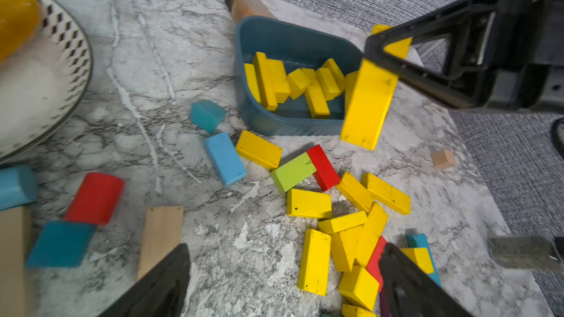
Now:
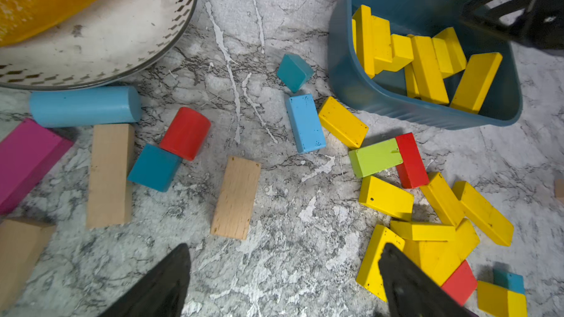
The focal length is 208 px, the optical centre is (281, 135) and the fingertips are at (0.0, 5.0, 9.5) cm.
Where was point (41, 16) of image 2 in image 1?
out of view
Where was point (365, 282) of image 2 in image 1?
[304, 285]
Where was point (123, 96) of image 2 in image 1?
[12, 178]
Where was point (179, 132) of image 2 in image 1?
[88, 199]
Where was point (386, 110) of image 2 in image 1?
[293, 131]
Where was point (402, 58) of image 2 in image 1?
[298, 87]
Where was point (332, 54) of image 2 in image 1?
[239, 94]
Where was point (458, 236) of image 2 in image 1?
[370, 218]
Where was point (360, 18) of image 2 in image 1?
[257, 62]
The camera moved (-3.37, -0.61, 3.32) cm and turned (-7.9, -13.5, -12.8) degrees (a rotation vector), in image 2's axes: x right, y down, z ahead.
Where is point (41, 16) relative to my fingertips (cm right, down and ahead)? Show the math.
Match in image 1: out of view, so can't triangulate
Estimated depth ≈ 14.2 cm
Right of the camera ≈ -16.5 cm
Down from the camera ≈ -7.6 cm
Offset = (right, down, depth) − fingertips = (-16.5, -7.6, 14.2) − (0.0, 5.0, 9.5) = (-16.5, -12.6, 4.7) cm
Between the fingers? no
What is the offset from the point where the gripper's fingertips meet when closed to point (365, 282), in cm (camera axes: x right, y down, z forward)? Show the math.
Match in image 1: (304, 285)
Lens distortion: small
Corrected for the turn = (304, 285) rotated by (7.9, 13.5, 12.8) degrees = (321, 256)
Shift in x = 321 − 365 = -44 px
Pixels from centre = 321 − 281 = 40 px
Depth = (focal length × move right − pixels from centre × move ahead) / shift = (208 × (-3.37) − 40 × 3.32) / (-44) = (-700.96 − 132.8) / (-44) = -833.76 / (-44) = 18.9 cm
Right of the camera ≈ 7.7 cm
Down from the camera ≈ 12.5 cm
Offset = (right, down, depth) − fingertips = (7.7, 12.5, 18.9) − (0.0, 5.0, 9.5) = (7.7, 7.5, 9.4) cm
Between the fingers? no
